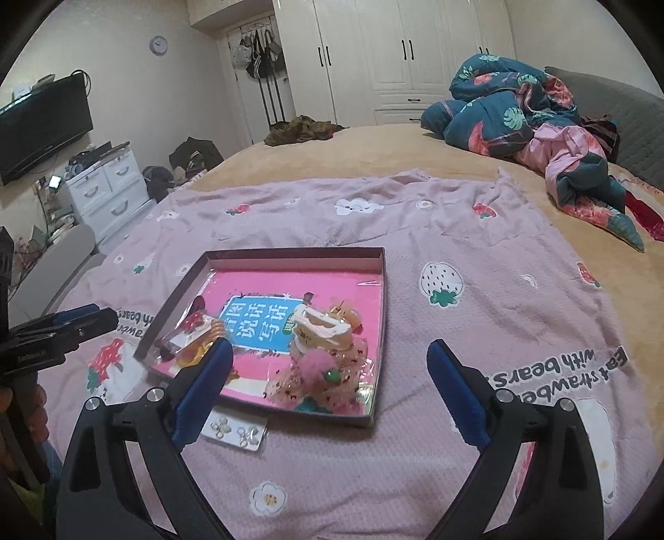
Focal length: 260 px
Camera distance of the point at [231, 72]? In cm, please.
around 237.1 cm
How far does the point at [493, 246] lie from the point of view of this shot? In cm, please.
around 34.4 cm
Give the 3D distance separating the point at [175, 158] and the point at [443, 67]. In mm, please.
around 2681 mm
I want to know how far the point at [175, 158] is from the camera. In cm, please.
around 185.7 cm
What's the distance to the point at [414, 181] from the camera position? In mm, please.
around 560 mm
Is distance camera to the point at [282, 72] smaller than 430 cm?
yes
